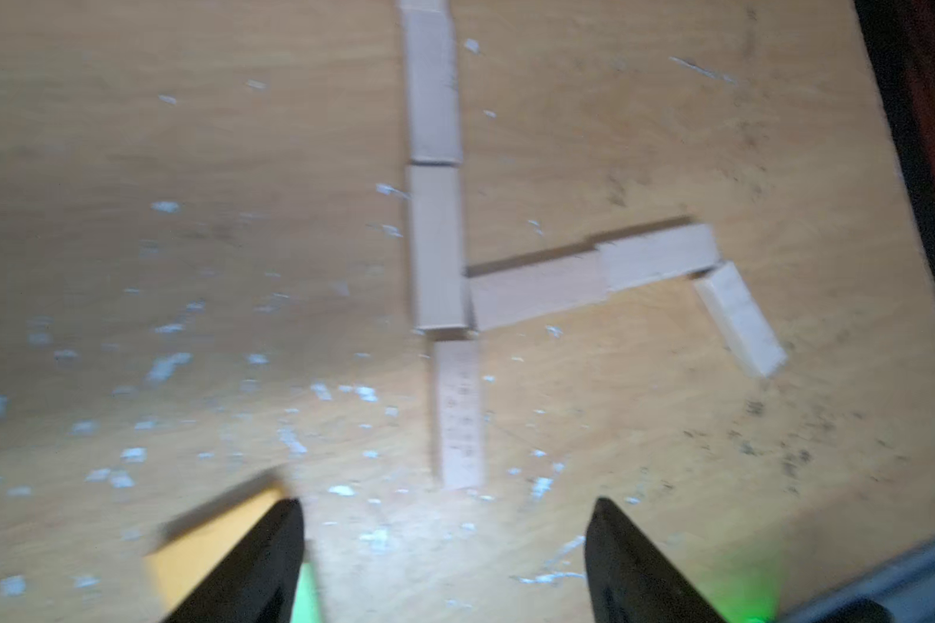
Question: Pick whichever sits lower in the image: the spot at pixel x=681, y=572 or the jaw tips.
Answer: the spot at pixel x=681, y=572

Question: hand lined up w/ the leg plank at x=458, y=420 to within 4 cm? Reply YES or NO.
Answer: NO

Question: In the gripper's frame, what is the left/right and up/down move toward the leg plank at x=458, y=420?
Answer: right by 1.3 cm, down by 6.8 cm

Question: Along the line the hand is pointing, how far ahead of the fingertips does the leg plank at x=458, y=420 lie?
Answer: 10.3 cm

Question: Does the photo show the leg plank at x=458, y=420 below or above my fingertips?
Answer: above

